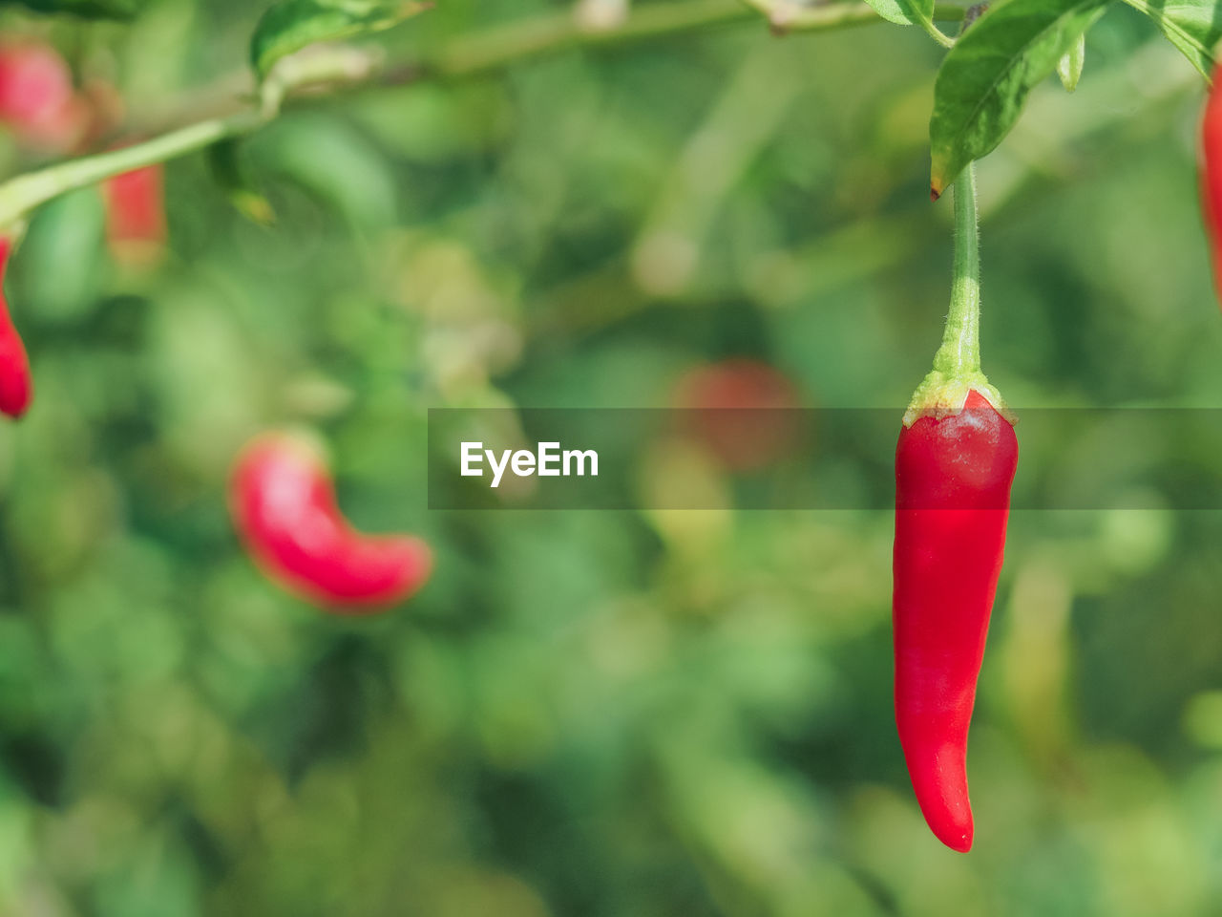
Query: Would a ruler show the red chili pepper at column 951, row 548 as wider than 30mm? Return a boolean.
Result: False
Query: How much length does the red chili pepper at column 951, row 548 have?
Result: 76mm.
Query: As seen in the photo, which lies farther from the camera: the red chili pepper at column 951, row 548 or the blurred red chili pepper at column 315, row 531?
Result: The blurred red chili pepper.
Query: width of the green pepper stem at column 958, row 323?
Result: 4mm.
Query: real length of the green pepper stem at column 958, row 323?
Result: 28mm.
